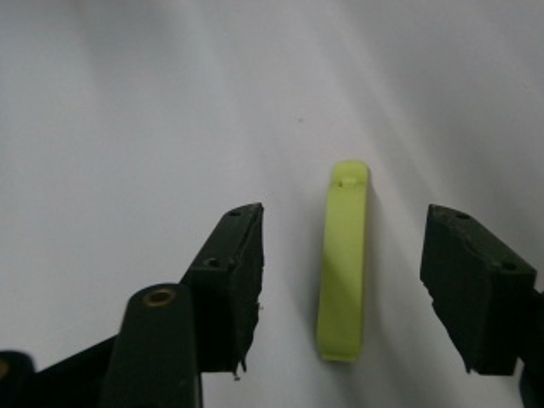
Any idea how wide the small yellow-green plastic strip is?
1.4 cm
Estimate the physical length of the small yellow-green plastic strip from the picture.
6.9 cm
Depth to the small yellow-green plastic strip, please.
12.4 cm
